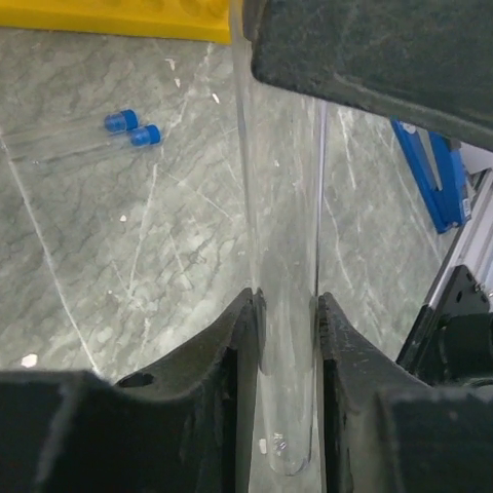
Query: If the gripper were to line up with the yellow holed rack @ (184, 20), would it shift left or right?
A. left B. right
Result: A
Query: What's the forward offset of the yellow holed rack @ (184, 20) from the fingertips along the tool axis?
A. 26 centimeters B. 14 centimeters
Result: A
